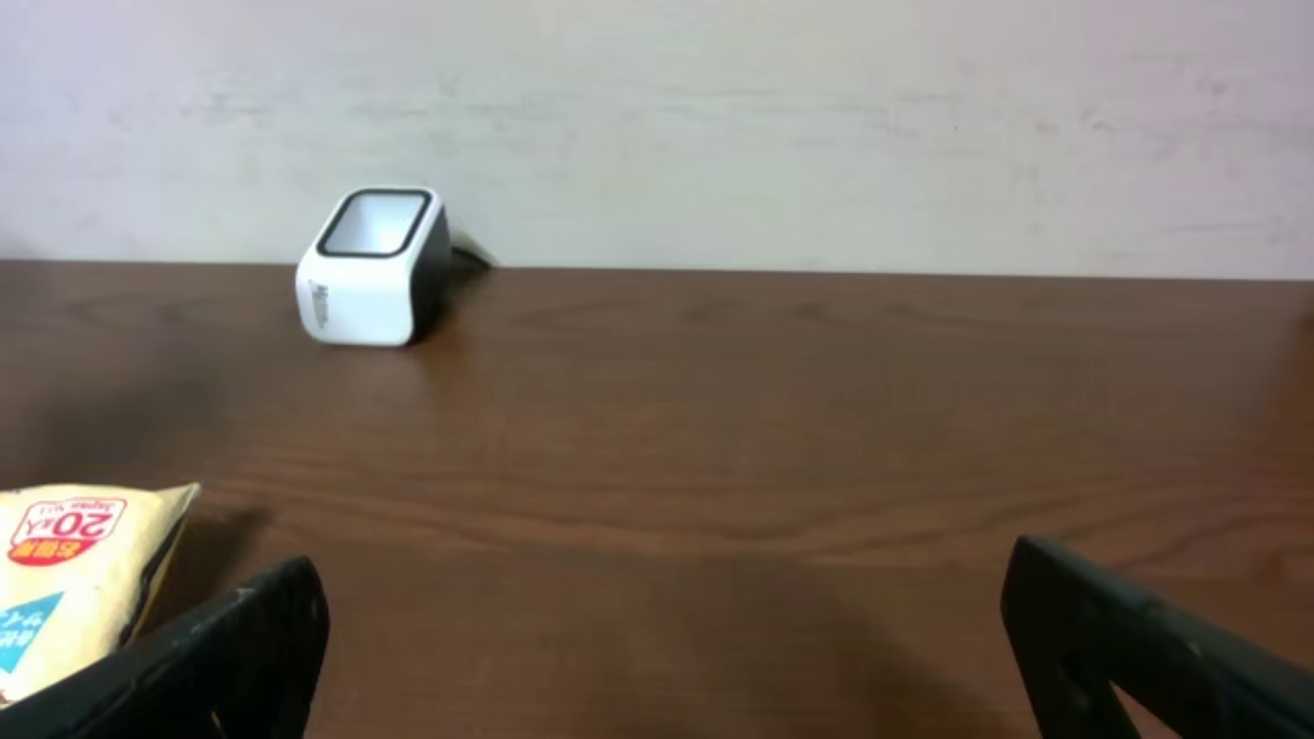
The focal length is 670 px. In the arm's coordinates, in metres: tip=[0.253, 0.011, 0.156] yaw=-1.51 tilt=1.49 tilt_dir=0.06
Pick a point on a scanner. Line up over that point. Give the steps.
Scanner: pixel (374, 271)
Spot straight below the gripper: below the picture
Error right in the picture ≈ -0.199 m
Error up in the picture ≈ 0.373 m
Picture right, in the arm's axes = (cos(yaw), sin(yaw)) = (cos(-1.51), sin(-1.51)) = (0.061, -0.998)
Picture up, in the arm's axes = (-sin(yaw), cos(yaw)) = (0.998, 0.061)
Move = error right · picture right + error up · picture up = -0.199 · (0.061, -0.998) + 0.373 · (0.998, 0.061) = (0.360, 0.221) m
New position = tip + move = (0.253, 0.011) + (0.360, 0.221) = (0.613, 0.232) m
Length of the move = √(0.360² + 0.221²) = 0.422 m
Lined up before moving (within 0.02 m)? 0.422 ≥ 0.02, so no
